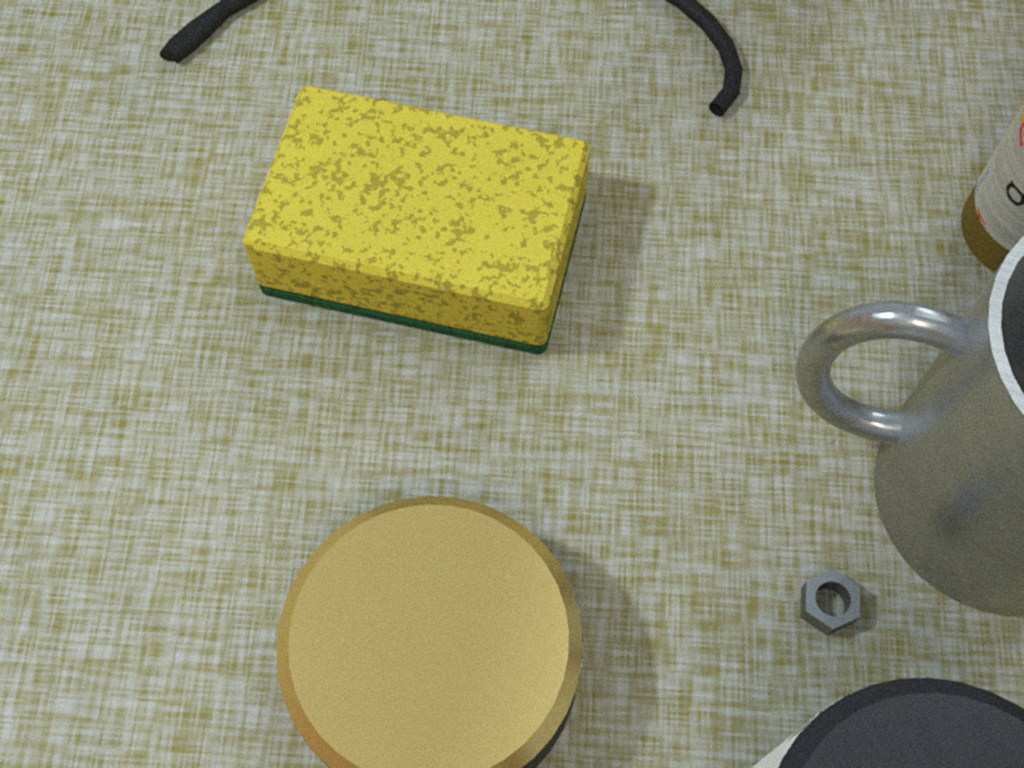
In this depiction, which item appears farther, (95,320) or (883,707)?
(95,320)

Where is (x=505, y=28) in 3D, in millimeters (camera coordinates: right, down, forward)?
(-2, -134, 480)

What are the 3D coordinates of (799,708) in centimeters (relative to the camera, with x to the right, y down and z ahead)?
(8.5, 9.6, 37.6)

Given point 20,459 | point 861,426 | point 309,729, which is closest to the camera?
point 309,729

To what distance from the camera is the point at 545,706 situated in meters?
0.342

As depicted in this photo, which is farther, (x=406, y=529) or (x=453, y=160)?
(x=453, y=160)

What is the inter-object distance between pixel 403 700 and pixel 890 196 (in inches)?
9.68

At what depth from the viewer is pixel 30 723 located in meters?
0.375

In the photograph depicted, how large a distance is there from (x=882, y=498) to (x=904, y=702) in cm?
13.5

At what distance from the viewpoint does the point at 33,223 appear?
44.6cm

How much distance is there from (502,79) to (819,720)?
280 mm

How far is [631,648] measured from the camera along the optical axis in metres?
0.384

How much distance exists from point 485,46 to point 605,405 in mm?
152

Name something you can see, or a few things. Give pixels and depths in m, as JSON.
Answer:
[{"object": "nut", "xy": [840, 588], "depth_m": 0.386}, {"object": "can", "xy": [430, 641], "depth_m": 0.349}]

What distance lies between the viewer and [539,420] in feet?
1.359

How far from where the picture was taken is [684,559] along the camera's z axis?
1.296 feet

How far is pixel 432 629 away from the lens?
0.351 metres

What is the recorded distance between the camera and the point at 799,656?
15.06 inches
